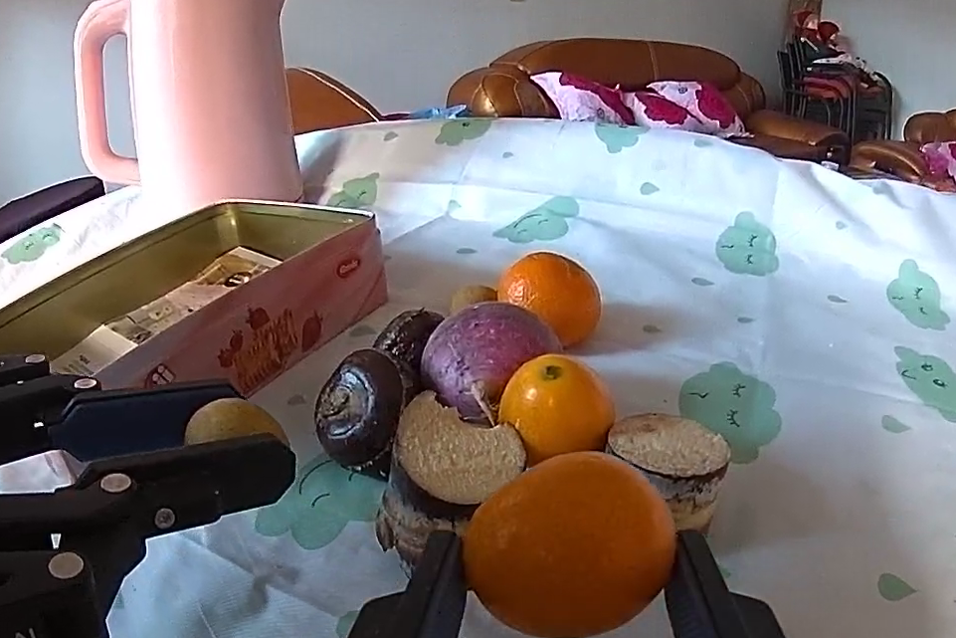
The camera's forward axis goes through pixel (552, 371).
in camera coordinates (x right, y down, z forward), what is the position of the pink kettle? use inches.
(-10.1, -8.4, 13.9)

